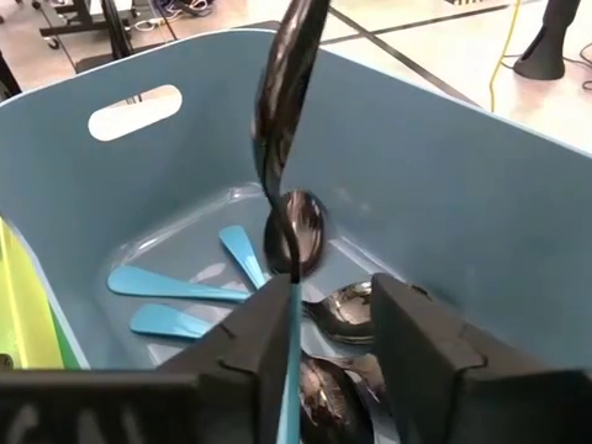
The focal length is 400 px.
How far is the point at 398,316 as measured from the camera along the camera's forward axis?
8.7 cm

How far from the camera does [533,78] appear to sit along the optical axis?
2.25 metres

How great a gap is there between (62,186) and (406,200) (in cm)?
19.8

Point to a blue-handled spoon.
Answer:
(305, 228)

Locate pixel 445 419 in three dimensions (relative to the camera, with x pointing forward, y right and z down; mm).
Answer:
(68, 26, 34)

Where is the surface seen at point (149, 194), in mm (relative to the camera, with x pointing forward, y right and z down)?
(277, -103, -19)

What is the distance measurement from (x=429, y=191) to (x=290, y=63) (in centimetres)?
14.0

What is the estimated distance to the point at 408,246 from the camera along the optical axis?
0.23m

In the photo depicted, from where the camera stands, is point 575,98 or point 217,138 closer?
point 217,138

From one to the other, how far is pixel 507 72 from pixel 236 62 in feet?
8.30

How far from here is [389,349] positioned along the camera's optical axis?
94mm

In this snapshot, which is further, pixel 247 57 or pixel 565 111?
pixel 565 111

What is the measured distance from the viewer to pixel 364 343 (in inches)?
9.12

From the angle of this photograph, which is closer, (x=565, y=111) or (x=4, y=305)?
(x=4, y=305)

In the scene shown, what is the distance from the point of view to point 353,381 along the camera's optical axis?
21.2 cm

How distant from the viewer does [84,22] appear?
2.78 meters

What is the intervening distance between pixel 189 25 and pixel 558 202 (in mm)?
3356

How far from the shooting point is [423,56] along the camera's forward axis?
98.56 inches
